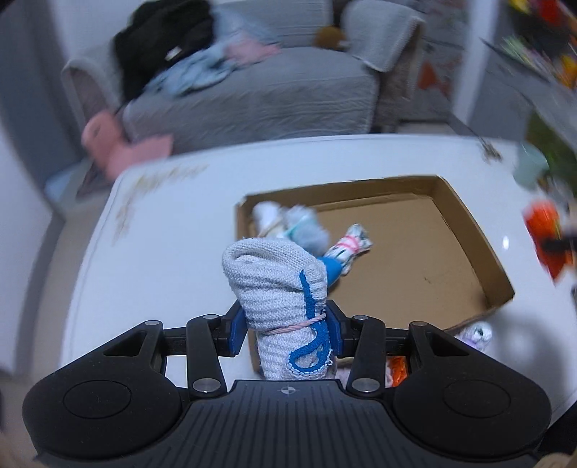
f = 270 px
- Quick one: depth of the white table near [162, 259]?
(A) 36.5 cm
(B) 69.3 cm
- A
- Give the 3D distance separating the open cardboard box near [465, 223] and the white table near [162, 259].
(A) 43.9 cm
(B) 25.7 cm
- A
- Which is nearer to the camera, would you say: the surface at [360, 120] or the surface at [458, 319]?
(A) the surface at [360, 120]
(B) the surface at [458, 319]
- B
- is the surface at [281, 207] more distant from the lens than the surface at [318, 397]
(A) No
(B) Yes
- B
